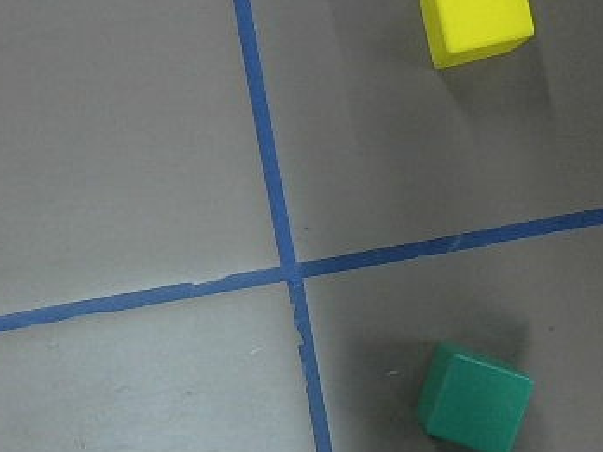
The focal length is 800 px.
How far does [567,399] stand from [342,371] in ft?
0.469

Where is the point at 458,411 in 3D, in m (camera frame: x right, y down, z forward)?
(0.089, 0.106, 0.452)

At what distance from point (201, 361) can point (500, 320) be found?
190 millimetres

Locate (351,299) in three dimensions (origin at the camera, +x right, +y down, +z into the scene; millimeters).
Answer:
(31, 46, 503)

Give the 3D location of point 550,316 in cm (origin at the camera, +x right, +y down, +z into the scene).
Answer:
(15.6, 5.7, 50.4)

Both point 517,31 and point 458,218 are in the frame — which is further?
point 458,218

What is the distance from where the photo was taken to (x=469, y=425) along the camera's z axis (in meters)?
0.452

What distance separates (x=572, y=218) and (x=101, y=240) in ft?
0.966

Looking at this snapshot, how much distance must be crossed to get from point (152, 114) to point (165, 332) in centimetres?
13.6

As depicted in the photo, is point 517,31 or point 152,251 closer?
point 517,31

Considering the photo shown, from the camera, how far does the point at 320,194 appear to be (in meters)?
0.501

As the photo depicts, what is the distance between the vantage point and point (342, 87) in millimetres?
500

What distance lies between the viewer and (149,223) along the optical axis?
19.72 inches

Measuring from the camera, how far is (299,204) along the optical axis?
1.645 ft

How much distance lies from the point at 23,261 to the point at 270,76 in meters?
0.193

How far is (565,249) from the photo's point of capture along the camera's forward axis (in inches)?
19.81

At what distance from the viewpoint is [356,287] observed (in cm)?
50.2

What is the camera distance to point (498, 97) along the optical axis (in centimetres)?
50.1

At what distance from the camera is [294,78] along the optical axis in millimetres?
500

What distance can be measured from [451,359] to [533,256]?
0.095 meters
